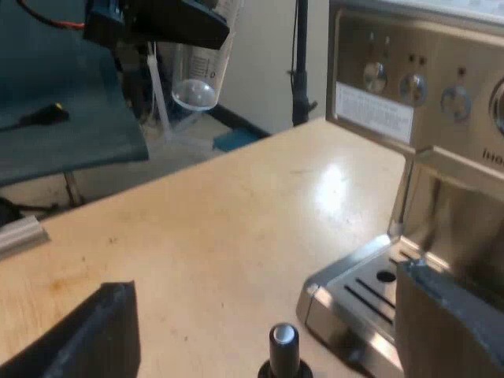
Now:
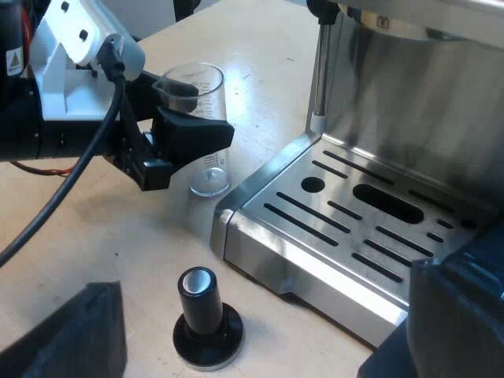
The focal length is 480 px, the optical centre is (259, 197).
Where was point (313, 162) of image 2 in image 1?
[389, 259]
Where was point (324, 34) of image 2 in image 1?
[409, 164]
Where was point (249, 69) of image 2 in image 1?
[348, 173]
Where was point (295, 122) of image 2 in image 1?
[380, 222]
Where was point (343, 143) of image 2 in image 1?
[418, 249]
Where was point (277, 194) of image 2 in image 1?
[356, 280]
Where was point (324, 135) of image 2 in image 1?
[401, 239]
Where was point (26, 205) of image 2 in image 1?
[161, 255]
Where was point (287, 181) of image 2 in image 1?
[365, 270]
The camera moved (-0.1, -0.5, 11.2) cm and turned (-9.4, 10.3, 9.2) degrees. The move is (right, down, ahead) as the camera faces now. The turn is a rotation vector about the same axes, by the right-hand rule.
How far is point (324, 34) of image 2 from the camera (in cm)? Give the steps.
Same point in image 1: (409, 164)
Lens distortion: small
Corrected for the turn = (409, 164) rotated by (9.4, -10.3, -9.2) degrees = (308, 69)
Shift in y = 69 - 34 = 35 px
Pixels from centre = 69 - 197 = -128 px
Depth = (focal length * move down - pixels from centre * move ahead) / shift = (480 * (-0.5) - (-128) * 11.2) / 35 = (-240 - (-1433.6)) / 35 = 1193.6 / 35 = 34.1 cm
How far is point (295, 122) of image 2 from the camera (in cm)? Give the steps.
Same point in image 1: (380, 222)
Lens distortion: small
Corrected for the turn = (380, 222) rotated by (9.4, -10.3, -9.2) degrees = (288, 131)
Shift in y = 131 - 122 = 9 px, too small to triangulate
Depth by eye: about 53.3 cm
